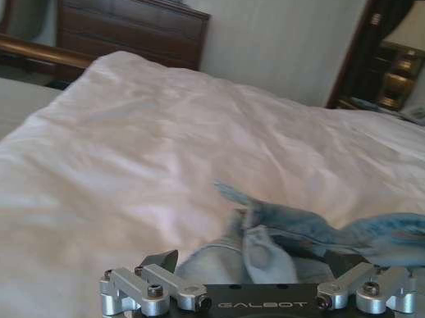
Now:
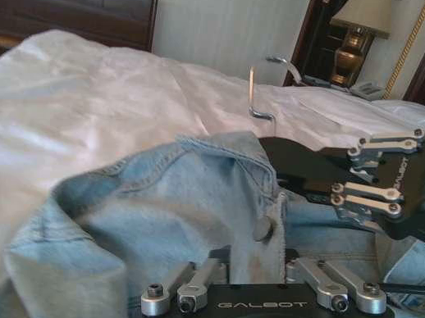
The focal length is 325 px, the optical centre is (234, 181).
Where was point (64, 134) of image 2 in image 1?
[147, 158]
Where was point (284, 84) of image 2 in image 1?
[328, 104]
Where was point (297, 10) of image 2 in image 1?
[344, 31]
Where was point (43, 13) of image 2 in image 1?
[104, 33]
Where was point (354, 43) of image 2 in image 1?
[406, 67]
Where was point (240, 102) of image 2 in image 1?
[297, 126]
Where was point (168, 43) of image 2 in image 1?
[218, 62]
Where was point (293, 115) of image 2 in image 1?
[348, 140]
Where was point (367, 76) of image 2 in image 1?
[418, 100]
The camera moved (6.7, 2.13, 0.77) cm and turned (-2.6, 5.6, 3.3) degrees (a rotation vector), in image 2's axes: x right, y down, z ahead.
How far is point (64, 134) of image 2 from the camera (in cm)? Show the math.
Match in image 1: (147, 158)
Lens distortion: small
Without the rotation = (147, 158) rotated by (2.6, -5.6, -3.3) degrees = (110, 148)
Shift in x = 110 − 64 = 46 px
Pixels from centre = 110 − 234 = -124 px
Depth = (focal length × move right − pixels from centre × move ahead) / shift = (325 × 6.7 − (-124) × 0.77) / 46 = (2177.5 − (-95.48)) / 46 = 2272.98 / 46 = 49.4 cm
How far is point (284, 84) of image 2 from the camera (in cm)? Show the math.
Match in image 1: (328, 104)
Lens distortion: small
Without the rotation = (328, 104) rotated by (2.6, -5.6, -3.3) degrees = (290, 86)
Shift in x = 290 − 284 = 6 px, too small to triangulate
Depth by eye ≈ 380.2 cm
